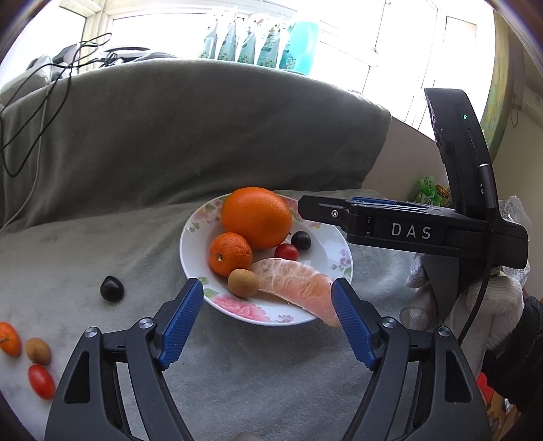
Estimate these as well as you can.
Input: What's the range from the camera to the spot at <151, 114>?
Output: About 0.202 m.
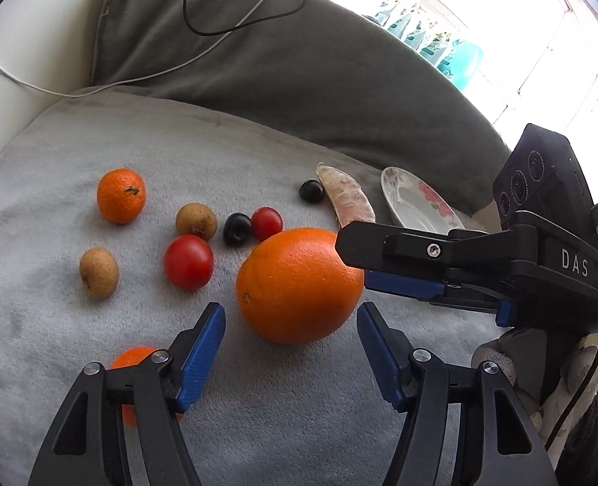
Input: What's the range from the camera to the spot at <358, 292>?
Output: About 0.126 m.
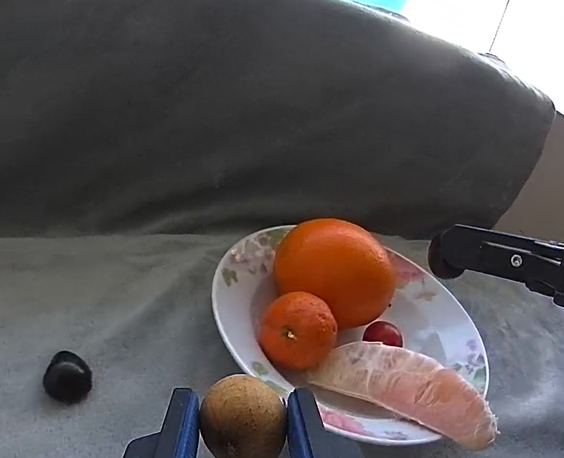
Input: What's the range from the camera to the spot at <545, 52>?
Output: About 1.387 m.
